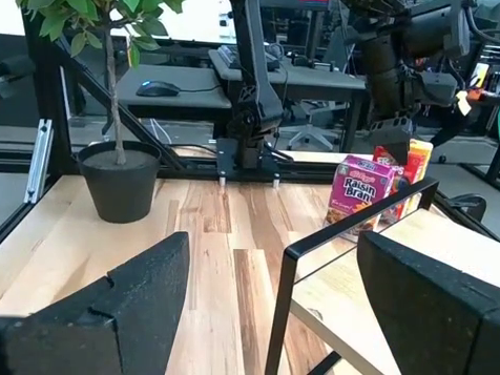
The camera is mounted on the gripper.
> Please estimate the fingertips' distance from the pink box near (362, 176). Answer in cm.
41.4
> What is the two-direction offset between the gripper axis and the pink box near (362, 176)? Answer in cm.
right 15.6, down 10.5
